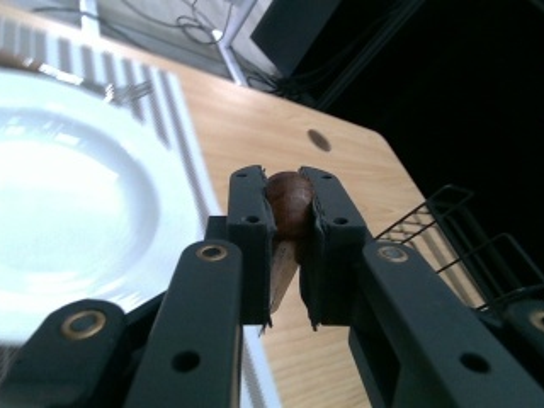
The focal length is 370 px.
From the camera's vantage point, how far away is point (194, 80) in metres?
0.487

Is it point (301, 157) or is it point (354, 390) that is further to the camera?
point (301, 157)

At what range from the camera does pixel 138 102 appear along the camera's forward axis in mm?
390

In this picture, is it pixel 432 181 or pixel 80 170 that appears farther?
pixel 432 181

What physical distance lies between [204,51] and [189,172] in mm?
1843

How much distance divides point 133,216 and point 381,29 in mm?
1663

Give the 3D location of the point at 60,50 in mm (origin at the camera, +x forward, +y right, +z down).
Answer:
(368, -217, -158)

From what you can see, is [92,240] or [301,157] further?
[301,157]

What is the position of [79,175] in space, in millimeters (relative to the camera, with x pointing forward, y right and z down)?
(283, -152, -22)

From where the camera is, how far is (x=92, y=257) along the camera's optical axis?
0.826ft

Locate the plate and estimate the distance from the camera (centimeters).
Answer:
(24, 204), 24.6 centimeters

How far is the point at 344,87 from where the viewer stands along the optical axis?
1.738 metres

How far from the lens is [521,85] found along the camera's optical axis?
121.7cm

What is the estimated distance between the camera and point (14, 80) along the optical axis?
26.7cm

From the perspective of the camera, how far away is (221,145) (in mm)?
433

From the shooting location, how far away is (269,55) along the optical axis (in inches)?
83.68

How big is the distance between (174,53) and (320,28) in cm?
74.7
